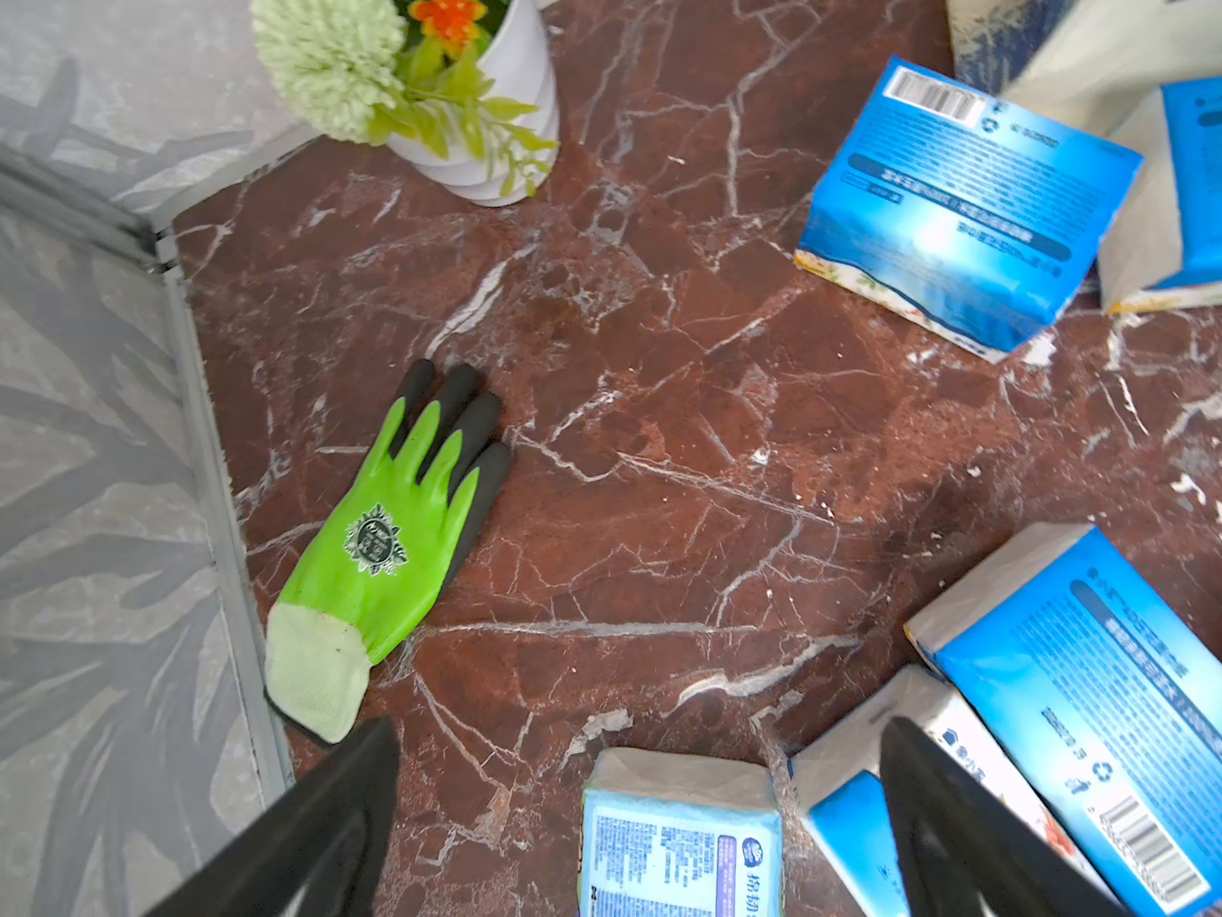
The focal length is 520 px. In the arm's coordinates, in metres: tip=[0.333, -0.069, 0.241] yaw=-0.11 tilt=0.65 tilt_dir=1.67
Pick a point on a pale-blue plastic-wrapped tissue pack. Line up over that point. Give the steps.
Pale-blue plastic-wrapped tissue pack: pixel (684, 829)
Spot straight below the gripper: (702, 607)
Offset right in the image ≈ -0.008 m
Offset up in the image ≈ -0.093 m
Image right, in the arm's axes = (cos(yaw), sin(yaw)) = (cos(-0.11), sin(-0.11)) = (0.994, -0.110)
Image up, in the arm's axes = (-sin(yaw), cos(yaw)) = (0.110, 0.994)
Move = offset right × image right + offset up × image up = -0.008 × (0.994, -0.110) + (-0.093) × (0.110, 0.994) = (-0.018, -0.092) m
Goal = tip + move = (0.333, -0.069) + (-0.018, -0.092) = (0.315, -0.161) m
Length of the move = √((-0.018)² + (-0.092)²) = 0.094 m
Already lined up (within 0.02 m)? 0.094 ≥ 0.02, so no
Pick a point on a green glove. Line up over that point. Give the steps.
Green glove: pixel (395, 539)
Spot straight below the gripper: (702, 607)
Offset right in the image ≈ -0.200 m
Offset up in the image ≈ 0.040 m
Image right, in the arm's axes = (cos(yaw), sin(yaw)) = (cos(-0.11), sin(-0.11)) = (0.994, -0.110)
Image up, in the arm's axes = (-sin(yaw), cos(yaw)) = (0.110, 0.994)
Move = offset right × image right + offset up × image up = -0.200 × (0.994, -0.110) + 0.040 × (0.110, 0.994) = (-0.194, 0.062) m
Goal = tip + move = (0.333, -0.069) + (-0.194, 0.062) = (0.139, -0.007) m
Length of the move = √((-0.194)² + 0.062²) = 0.204 m
Already lined up (within 0.02 m)? 0.204 ≥ 0.02, so no
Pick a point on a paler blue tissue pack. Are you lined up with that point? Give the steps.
Paler blue tissue pack: pixel (1174, 778)
Spot straight below the gripper: (702, 607)
Offset right in the image ≈ 0.194 m
Offset up in the image ≈ -0.054 m
Image right, in the arm's axes = (cos(yaw), sin(yaw)) = (cos(-0.11), sin(-0.11)) = (0.994, -0.110)
Image up, in the arm's axes = (-sin(yaw), cos(yaw)) = (0.110, 0.994)
Move = offset right × image right + offset up × image up = 0.194 × (0.994, -0.110) + (-0.054) × (0.110, 0.994) = (0.187, -0.075) m
Goal = tip + move = (0.333, -0.069) + (0.187, -0.075) = (0.520, -0.144) m
Length of the move = √(0.187² + (-0.075)²) = 0.201 m
Lined up (within 0.02 m)? 0.201 ≥ 0.02, so no
